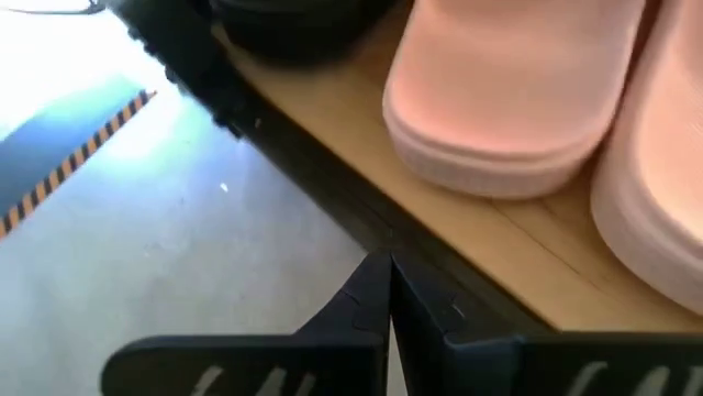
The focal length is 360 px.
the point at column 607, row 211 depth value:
11 cm
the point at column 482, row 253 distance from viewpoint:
13 cm
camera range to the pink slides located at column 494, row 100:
12 cm
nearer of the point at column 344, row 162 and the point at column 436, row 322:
The point at column 436, row 322
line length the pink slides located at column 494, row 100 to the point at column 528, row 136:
2 cm
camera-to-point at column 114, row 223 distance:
131 cm
